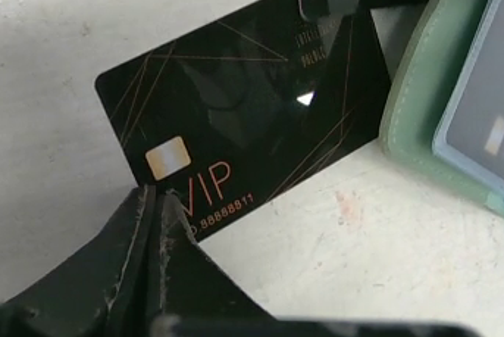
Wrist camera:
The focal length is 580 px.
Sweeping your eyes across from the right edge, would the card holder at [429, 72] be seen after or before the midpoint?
Before.

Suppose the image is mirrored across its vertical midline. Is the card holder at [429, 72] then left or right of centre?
Left.

